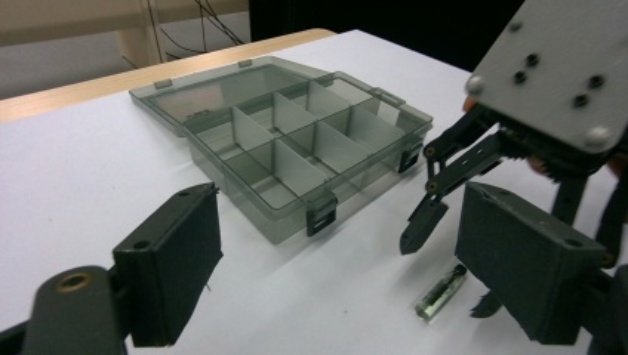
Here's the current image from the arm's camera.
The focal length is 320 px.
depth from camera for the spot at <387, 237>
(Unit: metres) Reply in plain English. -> 0.252 metres from the camera.
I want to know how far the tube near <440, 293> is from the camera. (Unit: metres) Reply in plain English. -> I'd say 0.213 metres.
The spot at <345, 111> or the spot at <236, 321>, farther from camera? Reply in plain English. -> The spot at <345, 111> lies farther out.
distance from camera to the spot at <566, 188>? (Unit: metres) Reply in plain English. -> It's about 0.156 metres away.
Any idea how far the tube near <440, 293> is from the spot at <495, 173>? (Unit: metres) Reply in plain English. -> roughly 0.172 metres
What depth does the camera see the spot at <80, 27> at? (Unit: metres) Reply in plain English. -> Estimated at 1.344 metres.
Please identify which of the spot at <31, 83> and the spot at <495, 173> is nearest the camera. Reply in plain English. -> The closer one is the spot at <495, 173>.
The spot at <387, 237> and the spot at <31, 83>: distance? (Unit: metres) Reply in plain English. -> Around 2.131 metres, point to point.
